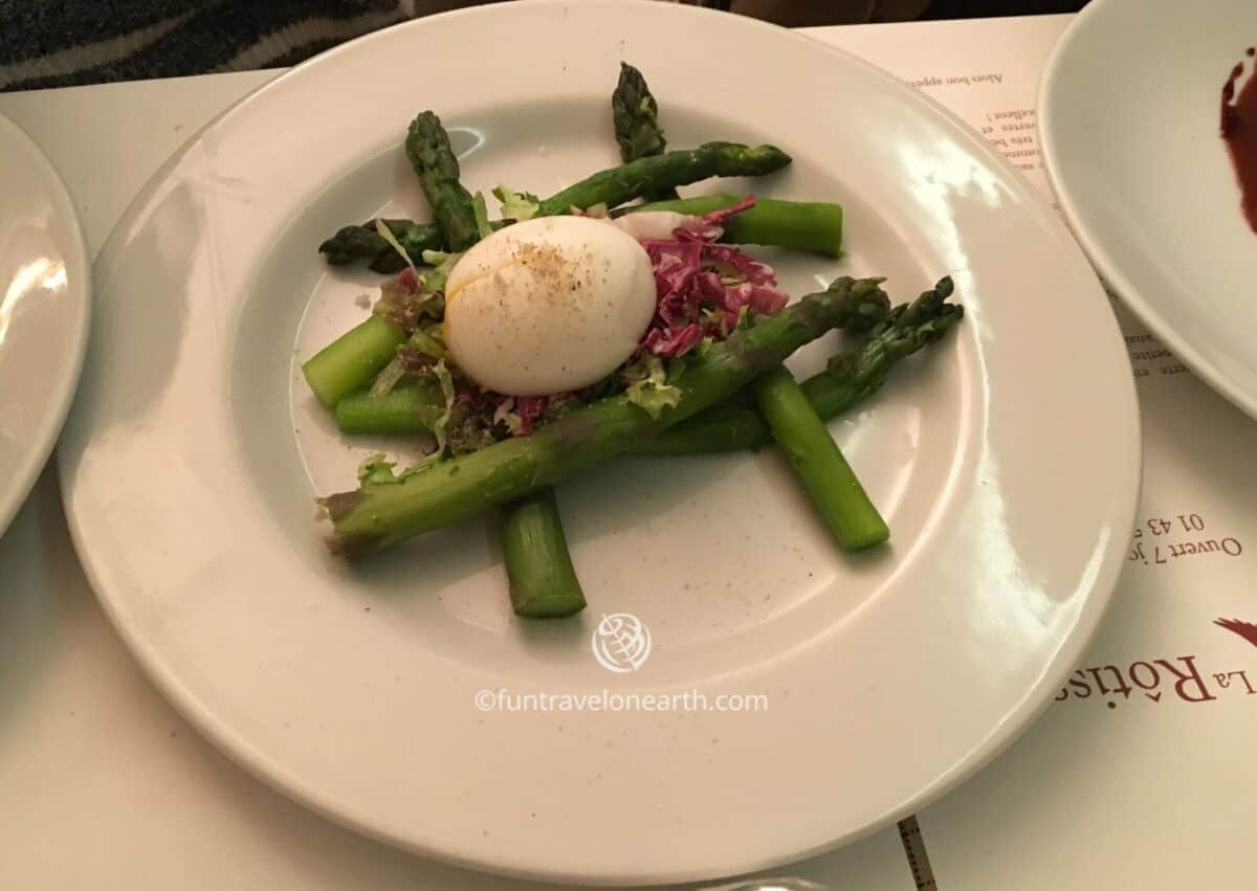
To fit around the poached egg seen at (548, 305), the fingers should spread 0.04 m.
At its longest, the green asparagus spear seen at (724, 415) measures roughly 0.16 m.
